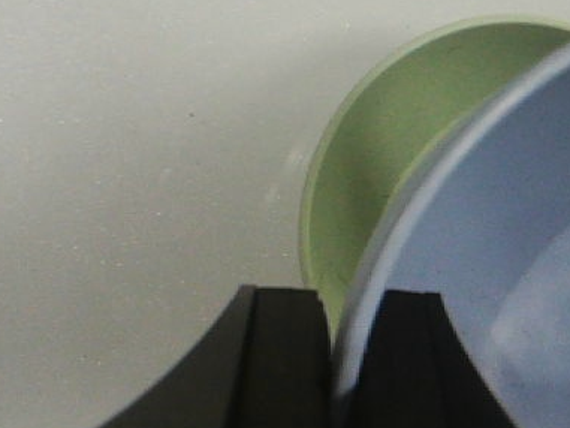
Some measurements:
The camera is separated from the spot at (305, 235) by 207 mm.
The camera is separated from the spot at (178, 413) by 83 mm.
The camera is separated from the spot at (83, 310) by 268 mm.
